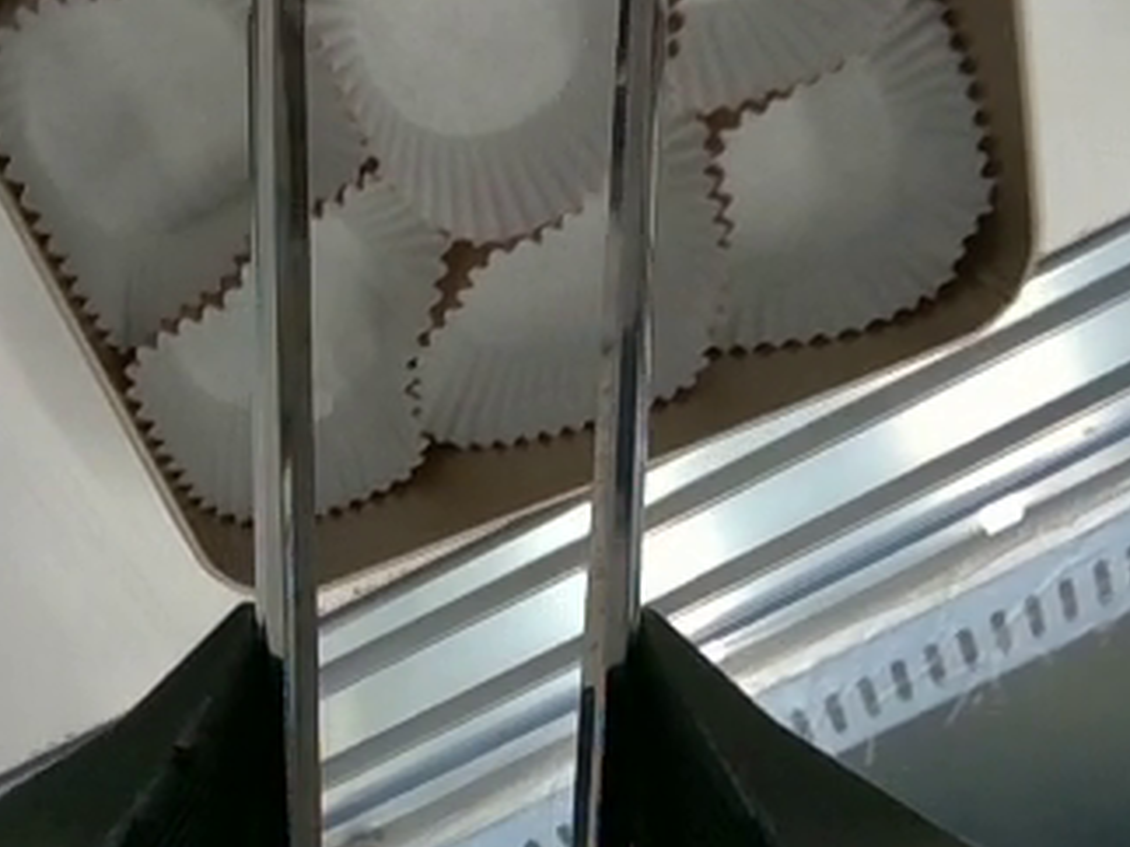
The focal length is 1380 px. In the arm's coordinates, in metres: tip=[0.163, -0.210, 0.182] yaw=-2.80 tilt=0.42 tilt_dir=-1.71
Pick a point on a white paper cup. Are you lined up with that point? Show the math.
White paper cup: at (858, 180)
Going straight down, the gripper lands at: (301, 212)
Offset right in the image: about 0.122 m
Offset up in the image: about -0.002 m
Image right, in the arm's axes = (cos(yaw), sin(yaw)) = (cos(-2.80), sin(-2.80)) = (-0.942, -0.335)
Image up, in the arm's axes = (-sin(yaw), cos(yaw)) = (0.335, -0.942)
Move = offset right * image right + offset up * image up = 0.122 * (-0.942, -0.335) + (-0.002) * (0.335, -0.942) = (-0.116, -0.039) m
Goal = tip + move = (0.163, -0.210) + (-0.116, -0.039) = (0.047, -0.249) m
Distance to move = sqrt((-0.116)^2 + (-0.039)^2) = 0.122 m
Lined up (within 0.02 m)? 0.122 >= 0.02, so no
